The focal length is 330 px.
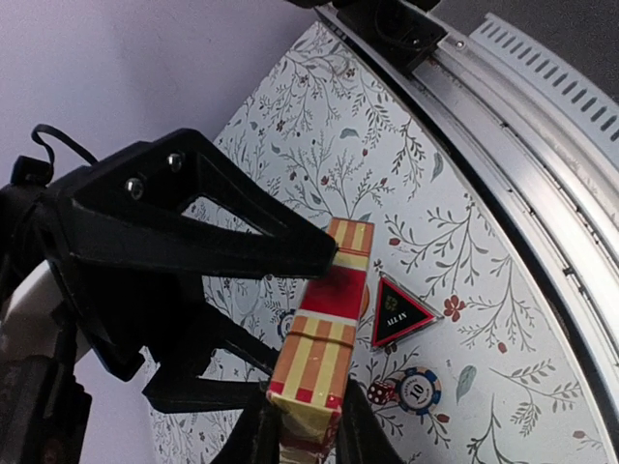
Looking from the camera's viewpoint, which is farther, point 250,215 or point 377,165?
point 377,165

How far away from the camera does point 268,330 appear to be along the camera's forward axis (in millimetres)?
367

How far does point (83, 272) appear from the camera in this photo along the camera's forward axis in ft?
0.309

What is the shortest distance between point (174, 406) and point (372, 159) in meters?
0.275

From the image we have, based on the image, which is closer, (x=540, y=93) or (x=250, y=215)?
(x=250, y=215)

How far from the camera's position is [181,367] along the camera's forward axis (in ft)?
0.485

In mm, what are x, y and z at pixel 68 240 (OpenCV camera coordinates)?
(-76, 4, 86)

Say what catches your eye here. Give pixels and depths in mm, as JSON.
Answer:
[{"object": "red card deck", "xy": [324, 339], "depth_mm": 87}, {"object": "red die", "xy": [380, 391], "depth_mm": 241}, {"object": "blue chip", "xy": [418, 390], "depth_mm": 226}]

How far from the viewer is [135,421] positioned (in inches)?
21.64

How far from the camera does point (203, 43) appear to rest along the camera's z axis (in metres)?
0.497

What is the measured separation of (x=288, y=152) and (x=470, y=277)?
0.923ft

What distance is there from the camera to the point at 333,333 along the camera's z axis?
8.9cm

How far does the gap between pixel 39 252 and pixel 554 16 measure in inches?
16.29

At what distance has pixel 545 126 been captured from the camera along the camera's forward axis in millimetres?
201

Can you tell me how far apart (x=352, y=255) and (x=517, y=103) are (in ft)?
0.715

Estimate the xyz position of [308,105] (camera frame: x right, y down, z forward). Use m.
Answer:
(0.002, -0.162, 0.420)

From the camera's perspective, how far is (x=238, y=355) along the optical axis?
168 millimetres
